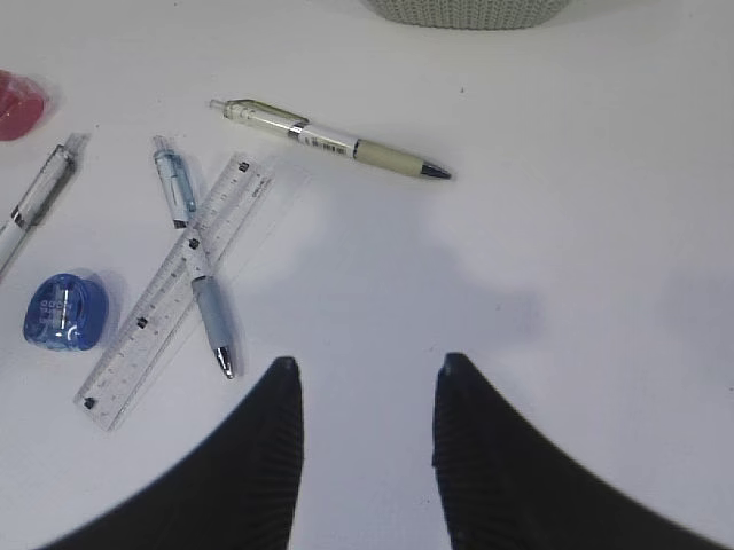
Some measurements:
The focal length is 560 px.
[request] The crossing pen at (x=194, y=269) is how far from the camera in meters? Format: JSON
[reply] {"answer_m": 0.301}
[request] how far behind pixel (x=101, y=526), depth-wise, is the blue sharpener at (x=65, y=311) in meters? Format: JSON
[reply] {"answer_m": 0.234}
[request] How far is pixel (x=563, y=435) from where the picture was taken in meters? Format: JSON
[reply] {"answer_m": 0.264}
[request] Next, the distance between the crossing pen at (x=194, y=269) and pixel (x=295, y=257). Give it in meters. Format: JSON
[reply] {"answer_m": 0.054}
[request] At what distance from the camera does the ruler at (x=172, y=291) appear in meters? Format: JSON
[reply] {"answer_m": 0.306}
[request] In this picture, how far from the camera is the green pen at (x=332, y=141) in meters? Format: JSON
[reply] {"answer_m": 0.314}
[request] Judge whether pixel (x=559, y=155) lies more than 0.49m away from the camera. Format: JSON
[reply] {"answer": false}
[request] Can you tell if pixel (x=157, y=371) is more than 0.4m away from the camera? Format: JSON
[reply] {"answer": false}
